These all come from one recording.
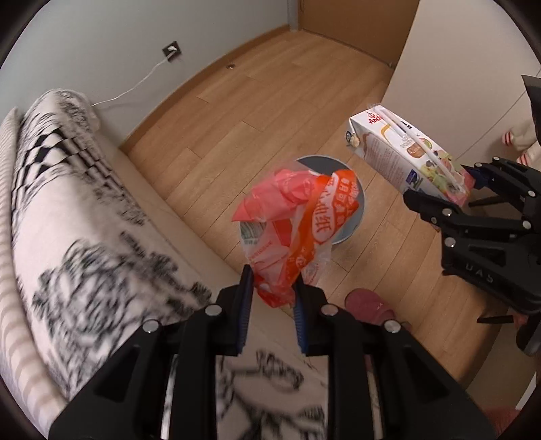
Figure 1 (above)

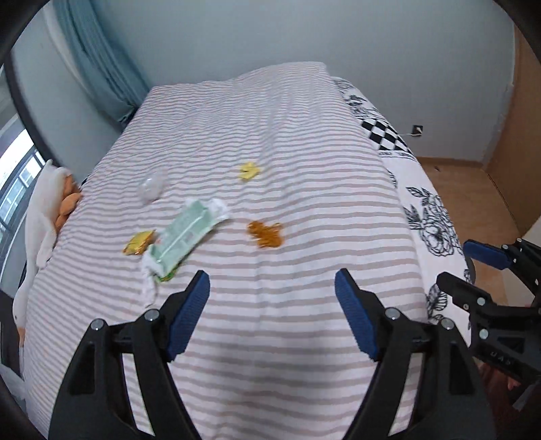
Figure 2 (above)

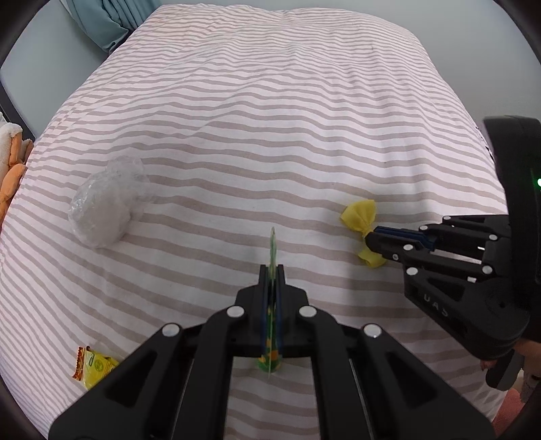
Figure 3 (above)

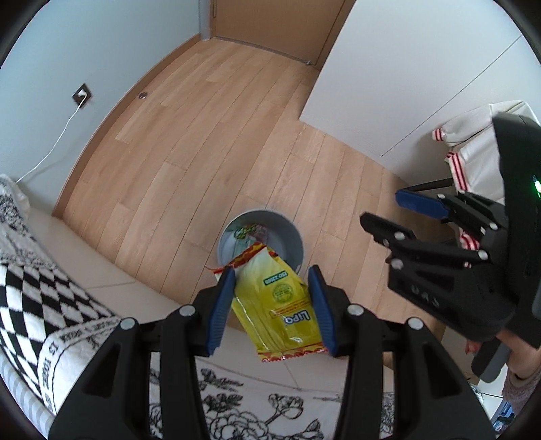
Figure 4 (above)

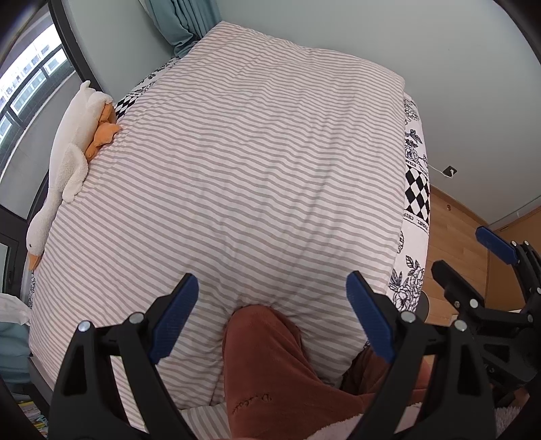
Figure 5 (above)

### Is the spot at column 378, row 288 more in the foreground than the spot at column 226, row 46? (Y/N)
Y

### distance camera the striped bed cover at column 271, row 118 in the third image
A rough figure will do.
24 cm, roughly.

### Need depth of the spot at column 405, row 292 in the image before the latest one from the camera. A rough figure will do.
Roughly 8 cm.

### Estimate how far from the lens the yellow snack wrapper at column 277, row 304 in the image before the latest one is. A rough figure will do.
It's about 12 cm away.

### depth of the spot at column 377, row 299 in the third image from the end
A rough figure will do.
Roughly 15 cm.

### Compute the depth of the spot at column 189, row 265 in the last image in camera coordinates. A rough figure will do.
It's roughly 46 cm from the lens.

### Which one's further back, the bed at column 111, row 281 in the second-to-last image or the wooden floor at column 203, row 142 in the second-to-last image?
It's the wooden floor.

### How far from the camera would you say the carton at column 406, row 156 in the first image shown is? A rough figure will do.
The camera is 12 cm from the carton at column 406, row 156 in the first image shown.

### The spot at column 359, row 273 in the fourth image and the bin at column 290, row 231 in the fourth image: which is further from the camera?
It's the spot at column 359, row 273 in the fourth image.

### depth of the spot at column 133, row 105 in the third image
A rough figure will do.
About 26 cm.

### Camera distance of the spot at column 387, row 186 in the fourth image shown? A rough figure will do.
It's 92 cm away.

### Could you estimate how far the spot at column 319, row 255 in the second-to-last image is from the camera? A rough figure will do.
Close to 79 cm.

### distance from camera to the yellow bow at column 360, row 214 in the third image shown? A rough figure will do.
Maybe 17 cm.

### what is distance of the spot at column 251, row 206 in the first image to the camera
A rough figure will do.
Depth: 10 cm.

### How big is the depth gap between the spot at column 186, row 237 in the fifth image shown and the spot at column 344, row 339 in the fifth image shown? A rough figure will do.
Close to 9 cm.

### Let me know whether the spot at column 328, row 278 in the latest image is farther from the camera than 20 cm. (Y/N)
Y

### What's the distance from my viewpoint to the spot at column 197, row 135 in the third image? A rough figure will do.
Maybe 22 cm.

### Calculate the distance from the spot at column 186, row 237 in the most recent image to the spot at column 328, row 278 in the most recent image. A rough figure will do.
Around 35 cm.

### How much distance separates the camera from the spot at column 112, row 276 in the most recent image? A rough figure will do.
42 cm.

